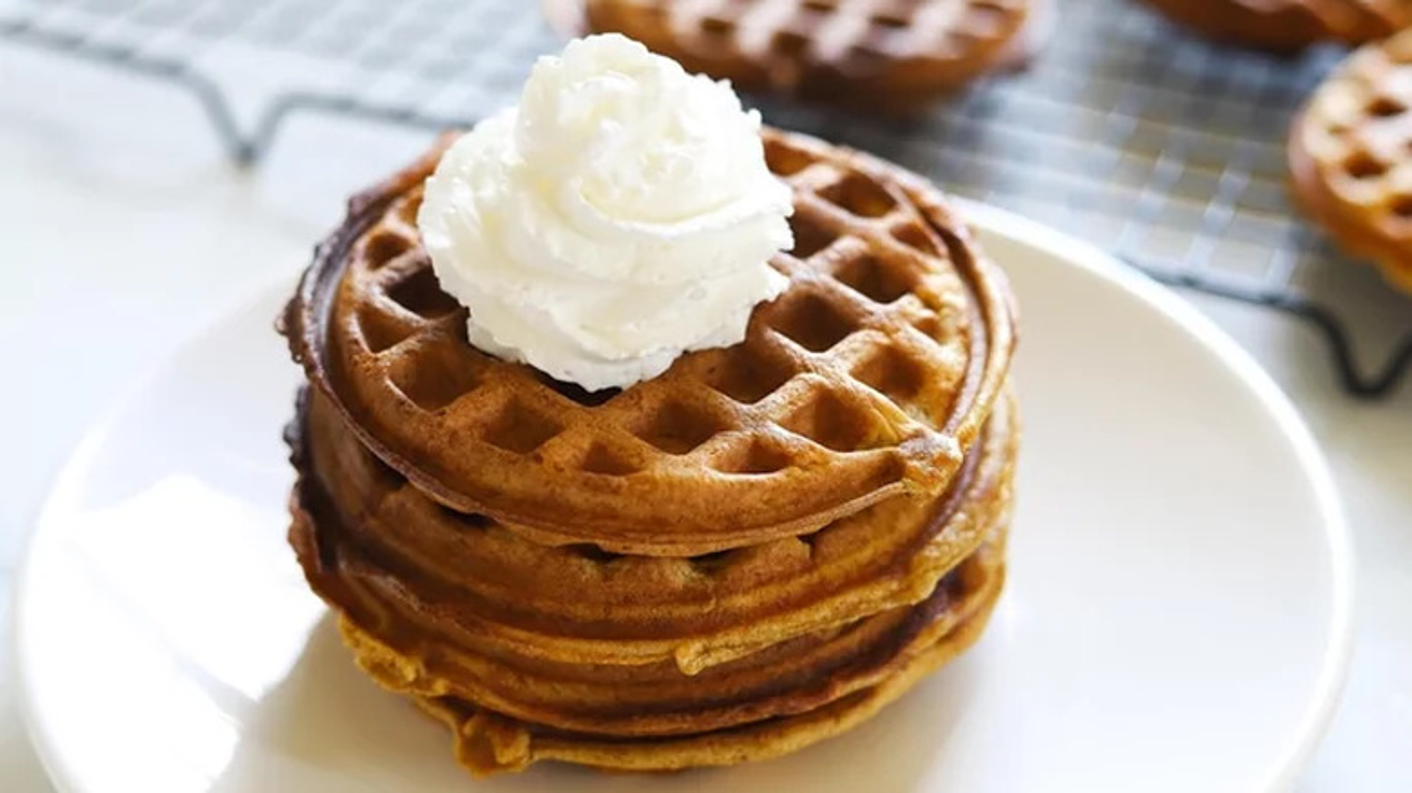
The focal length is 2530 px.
What's the overall length of the golden brown waffle at 703,420?
About 3.8 inches.
What's the minimum gripper opening that fits around the pumpkin colored waffle at 663,489?
Around 4.0 inches, I'd say.
Can I get the width of the whipped cream dollop?
1.9 inches wide.
Please report the distance between the lens and the golden brown waffle at 703,420.
It's roughly 13.8 inches from the lens.
